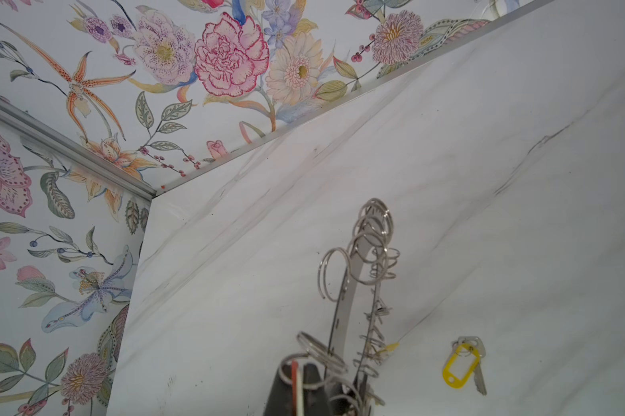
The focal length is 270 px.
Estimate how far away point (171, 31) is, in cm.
46.9
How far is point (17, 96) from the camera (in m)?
0.54
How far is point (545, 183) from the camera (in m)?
0.32
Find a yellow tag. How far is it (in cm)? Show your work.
Position in the image: (454, 382)
Edges: (448, 384), (473, 346)
Span in the image = sqrt((473 - 448)**2 + (384 - 346)**2) = 45 px
Actual span ~ 4.9 cm
Distance = focal length * actual span / span in the image = 270 * 4.9 / 45 = 29.4 cm
